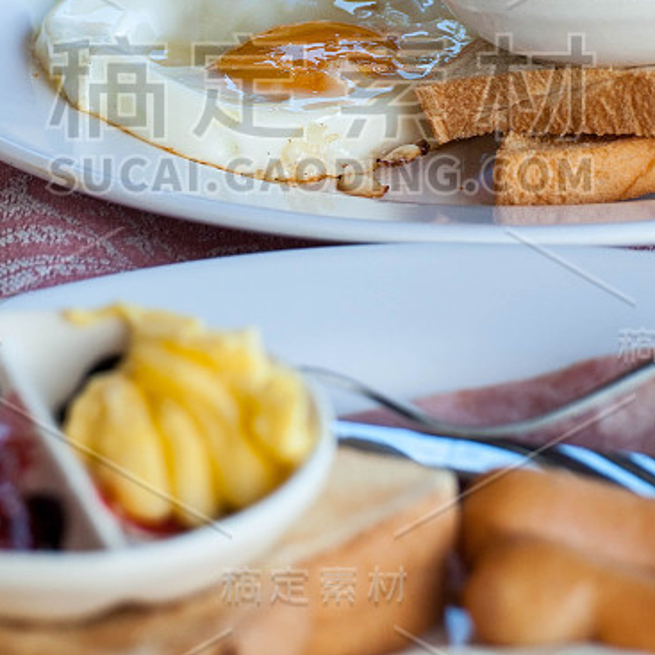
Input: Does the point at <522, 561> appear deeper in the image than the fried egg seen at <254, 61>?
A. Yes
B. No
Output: B
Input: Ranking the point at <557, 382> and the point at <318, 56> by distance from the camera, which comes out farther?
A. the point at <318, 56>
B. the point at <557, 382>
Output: A
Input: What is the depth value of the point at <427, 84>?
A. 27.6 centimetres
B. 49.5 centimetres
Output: B
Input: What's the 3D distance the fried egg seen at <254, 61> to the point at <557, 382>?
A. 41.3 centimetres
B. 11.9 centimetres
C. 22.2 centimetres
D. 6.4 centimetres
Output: B
